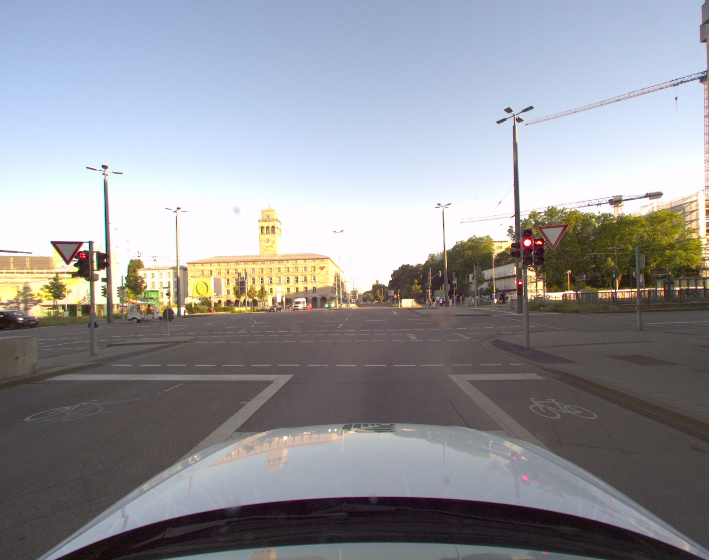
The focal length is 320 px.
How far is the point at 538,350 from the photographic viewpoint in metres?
9.11

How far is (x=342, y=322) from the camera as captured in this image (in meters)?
21.4

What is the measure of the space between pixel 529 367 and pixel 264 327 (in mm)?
15552

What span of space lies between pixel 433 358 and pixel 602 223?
8182 centimetres

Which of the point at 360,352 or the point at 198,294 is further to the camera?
the point at 198,294

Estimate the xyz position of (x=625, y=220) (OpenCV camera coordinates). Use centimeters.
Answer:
(5740, -1232, 6741)

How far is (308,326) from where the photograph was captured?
63.6ft

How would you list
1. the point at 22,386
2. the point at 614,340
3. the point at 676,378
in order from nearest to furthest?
the point at 676,378
the point at 22,386
the point at 614,340

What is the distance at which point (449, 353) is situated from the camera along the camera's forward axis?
9137 mm

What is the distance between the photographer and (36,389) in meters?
5.96

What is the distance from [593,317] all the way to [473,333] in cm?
1071

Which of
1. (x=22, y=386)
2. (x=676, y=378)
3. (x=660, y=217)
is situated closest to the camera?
(x=676, y=378)

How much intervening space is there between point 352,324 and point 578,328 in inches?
462

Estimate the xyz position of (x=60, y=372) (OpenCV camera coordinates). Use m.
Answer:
(-6.29, 1.98, 7.00)

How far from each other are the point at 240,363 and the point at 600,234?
8498cm

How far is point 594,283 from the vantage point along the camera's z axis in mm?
76189

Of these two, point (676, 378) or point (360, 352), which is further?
point (360, 352)

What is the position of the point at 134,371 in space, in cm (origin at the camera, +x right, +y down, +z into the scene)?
(-491, 205, 723)

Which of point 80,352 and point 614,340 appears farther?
point 80,352

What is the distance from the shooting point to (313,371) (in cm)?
716

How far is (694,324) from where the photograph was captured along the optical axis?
15.0 metres

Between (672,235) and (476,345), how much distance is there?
7874 cm

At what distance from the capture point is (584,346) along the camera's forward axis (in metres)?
9.50
